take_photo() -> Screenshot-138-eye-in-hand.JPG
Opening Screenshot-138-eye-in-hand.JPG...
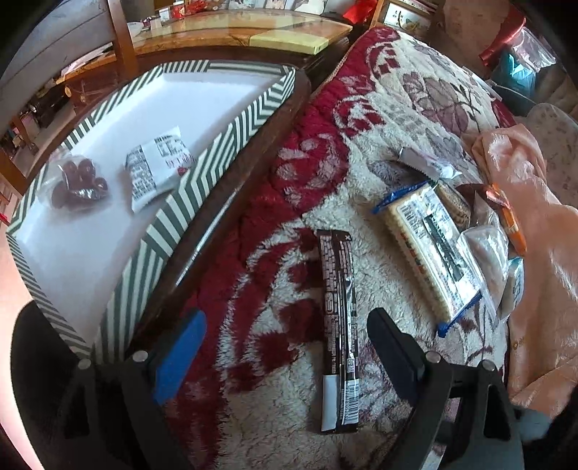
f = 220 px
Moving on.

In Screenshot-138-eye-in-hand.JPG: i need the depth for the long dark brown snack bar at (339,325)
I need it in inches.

Its depth is about 5.3 inches.

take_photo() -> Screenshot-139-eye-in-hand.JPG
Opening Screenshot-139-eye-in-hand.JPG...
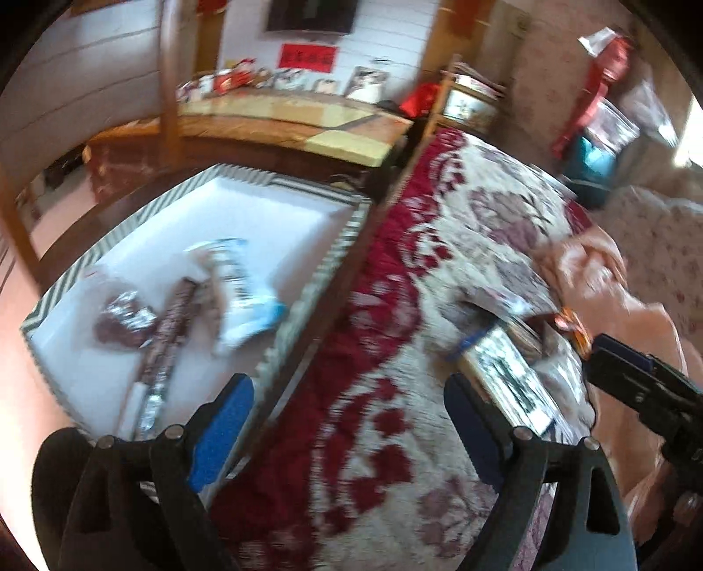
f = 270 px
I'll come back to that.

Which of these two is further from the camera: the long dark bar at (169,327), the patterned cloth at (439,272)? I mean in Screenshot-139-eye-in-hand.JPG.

the patterned cloth

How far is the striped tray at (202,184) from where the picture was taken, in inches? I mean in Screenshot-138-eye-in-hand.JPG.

Somewhere near 5.4 inches.

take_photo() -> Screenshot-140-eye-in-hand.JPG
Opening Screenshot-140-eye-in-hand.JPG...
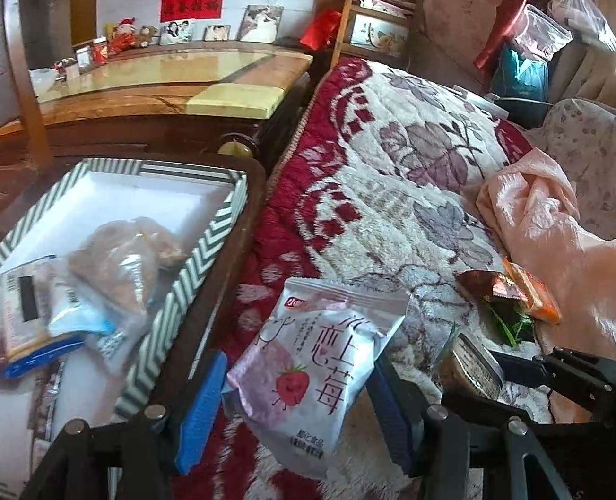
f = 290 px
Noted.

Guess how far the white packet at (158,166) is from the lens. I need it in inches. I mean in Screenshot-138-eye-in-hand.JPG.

That's 5.5 inches.

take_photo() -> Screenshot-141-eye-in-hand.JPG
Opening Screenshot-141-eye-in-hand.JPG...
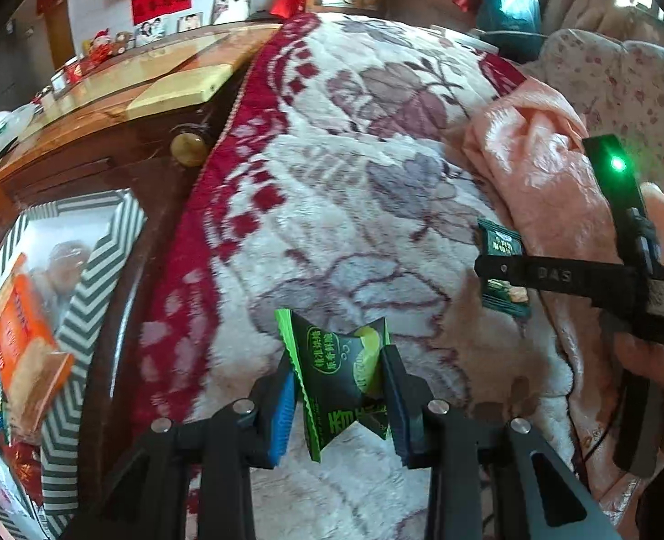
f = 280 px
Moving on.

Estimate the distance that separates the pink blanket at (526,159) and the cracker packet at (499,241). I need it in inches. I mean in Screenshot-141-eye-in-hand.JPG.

Roughly 4.9 inches.

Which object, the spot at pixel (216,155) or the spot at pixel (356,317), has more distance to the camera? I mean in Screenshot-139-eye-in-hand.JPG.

The spot at pixel (216,155), I'd say.

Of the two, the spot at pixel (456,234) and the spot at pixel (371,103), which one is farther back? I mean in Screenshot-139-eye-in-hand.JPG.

I think the spot at pixel (371,103).

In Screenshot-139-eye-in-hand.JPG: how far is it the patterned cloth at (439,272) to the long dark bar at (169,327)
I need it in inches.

Around 11.2 inches.

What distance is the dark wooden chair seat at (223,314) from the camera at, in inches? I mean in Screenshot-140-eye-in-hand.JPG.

It's about 8.5 inches away.

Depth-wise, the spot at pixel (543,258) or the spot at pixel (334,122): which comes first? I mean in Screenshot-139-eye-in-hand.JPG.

The closer one is the spot at pixel (543,258).

